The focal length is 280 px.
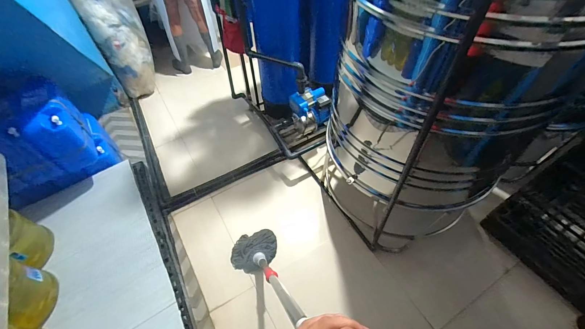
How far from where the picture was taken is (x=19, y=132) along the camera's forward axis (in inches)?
45.04

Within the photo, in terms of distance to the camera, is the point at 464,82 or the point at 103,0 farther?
the point at 103,0

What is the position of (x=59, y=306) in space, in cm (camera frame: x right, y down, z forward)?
(-94.3, 57.5, 113.0)

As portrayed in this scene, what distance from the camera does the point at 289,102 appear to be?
1.694m

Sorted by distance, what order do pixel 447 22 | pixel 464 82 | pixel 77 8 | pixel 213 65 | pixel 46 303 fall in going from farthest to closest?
pixel 213 65
pixel 77 8
pixel 46 303
pixel 464 82
pixel 447 22

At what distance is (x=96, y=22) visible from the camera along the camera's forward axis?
5.713 feet

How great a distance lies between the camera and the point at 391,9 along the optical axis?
29.92 inches

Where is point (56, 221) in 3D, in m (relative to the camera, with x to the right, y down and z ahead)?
(-1.129, 0.273, 1.338)

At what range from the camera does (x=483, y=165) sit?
1143mm

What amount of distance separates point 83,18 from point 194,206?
1.357 meters

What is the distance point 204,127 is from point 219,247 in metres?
0.928

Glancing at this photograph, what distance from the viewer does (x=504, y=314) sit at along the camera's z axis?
4.424 feet

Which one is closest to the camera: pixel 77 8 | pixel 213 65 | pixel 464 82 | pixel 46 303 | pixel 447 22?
pixel 447 22

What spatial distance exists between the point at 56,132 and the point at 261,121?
1.162 m

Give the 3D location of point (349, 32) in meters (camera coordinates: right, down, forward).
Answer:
(0.182, -0.423, 0.896)

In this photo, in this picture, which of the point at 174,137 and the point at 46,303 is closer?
the point at 46,303

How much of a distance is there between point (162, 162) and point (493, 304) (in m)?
2.017

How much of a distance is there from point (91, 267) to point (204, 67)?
182.8cm

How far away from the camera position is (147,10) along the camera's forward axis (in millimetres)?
2114

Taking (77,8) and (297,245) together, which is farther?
(77,8)

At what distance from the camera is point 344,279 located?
1.415 m

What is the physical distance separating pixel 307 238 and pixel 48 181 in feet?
4.309

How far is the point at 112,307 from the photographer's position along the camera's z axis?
1.133 m
